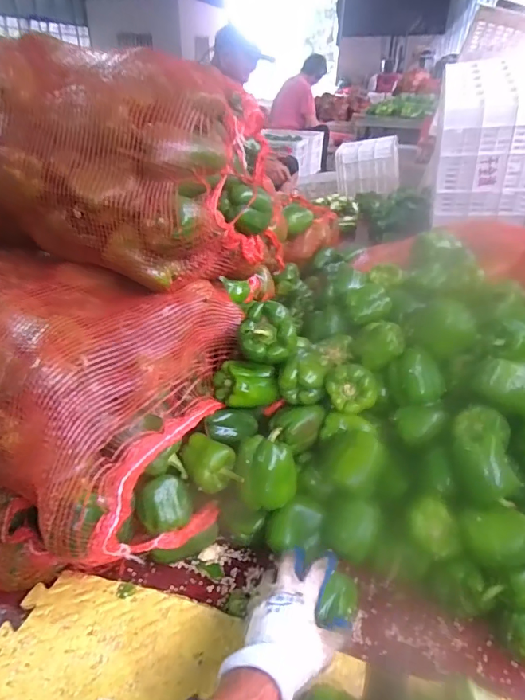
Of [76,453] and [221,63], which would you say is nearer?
[76,453]

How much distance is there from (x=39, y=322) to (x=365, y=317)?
45.6cm

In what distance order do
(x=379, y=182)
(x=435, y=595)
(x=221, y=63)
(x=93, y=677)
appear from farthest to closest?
(x=379, y=182) → (x=221, y=63) → (x=435, y=595) → (x=93, y=677)

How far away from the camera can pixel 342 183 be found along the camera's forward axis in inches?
94.75

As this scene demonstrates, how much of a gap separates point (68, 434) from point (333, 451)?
0.330 m

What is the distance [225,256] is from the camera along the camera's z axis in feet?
2.349

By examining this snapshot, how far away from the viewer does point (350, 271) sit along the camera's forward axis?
31.82 inches

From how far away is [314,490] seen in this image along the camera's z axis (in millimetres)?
634

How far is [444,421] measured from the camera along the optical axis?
0.623 meters

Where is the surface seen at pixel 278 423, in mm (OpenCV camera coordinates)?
(22, 104, 646)

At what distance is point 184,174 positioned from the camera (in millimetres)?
590

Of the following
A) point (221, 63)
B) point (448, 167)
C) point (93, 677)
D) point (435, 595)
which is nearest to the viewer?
point (93, 677)

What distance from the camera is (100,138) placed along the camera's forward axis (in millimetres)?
578

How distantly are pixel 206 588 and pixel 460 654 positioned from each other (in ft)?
1.011

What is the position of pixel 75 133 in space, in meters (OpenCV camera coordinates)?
(-0.235, -0.271, 0.580)

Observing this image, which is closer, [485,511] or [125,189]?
[485,511]

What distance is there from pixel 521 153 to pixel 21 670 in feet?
4.795

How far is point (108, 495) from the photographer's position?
0.482 meters

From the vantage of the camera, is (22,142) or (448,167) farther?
(448,167)

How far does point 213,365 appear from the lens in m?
0.700

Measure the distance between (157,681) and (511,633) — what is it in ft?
1.287

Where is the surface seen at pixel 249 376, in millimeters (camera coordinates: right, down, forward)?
(-18, 37, 639)

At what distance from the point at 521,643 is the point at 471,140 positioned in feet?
3.760
